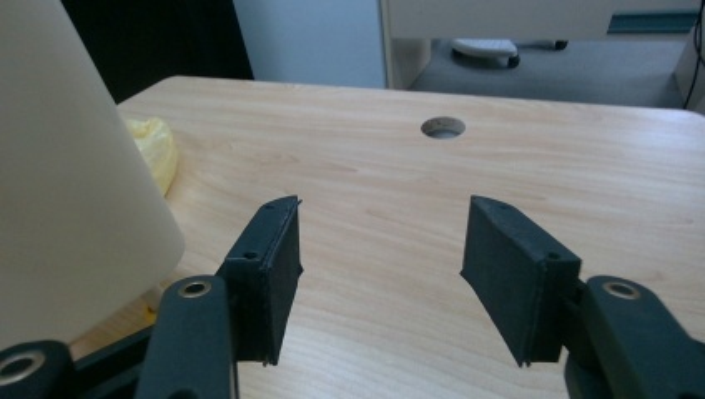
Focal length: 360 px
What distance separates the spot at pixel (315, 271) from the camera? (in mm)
280 mm

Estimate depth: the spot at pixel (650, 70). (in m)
1.573 m

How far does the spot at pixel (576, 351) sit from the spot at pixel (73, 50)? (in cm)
18.9 cm

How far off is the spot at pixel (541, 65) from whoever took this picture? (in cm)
176.2 cm

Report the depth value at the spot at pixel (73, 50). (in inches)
5.5 in

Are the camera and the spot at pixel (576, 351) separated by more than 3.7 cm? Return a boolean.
true

